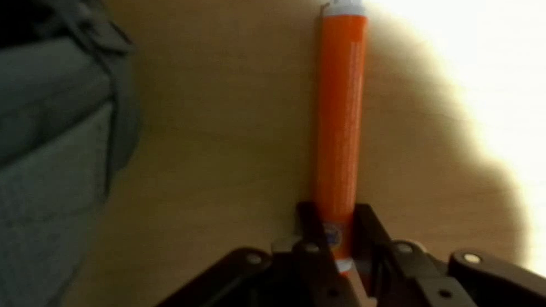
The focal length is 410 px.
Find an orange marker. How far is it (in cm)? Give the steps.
Location: (342, 13)
Edges: (318, 131), (359, 133)
Apparent size = √((359 - 318)² + (133 - 131)²) = 41 px
Actual size ≈ 1.5 cm
Depth = focal length × actual size / apparent size = 410 × 1.5 / 41 = 15.0 cm
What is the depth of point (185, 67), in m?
0.15
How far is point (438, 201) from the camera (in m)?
0.18
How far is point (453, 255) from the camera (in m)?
0.12
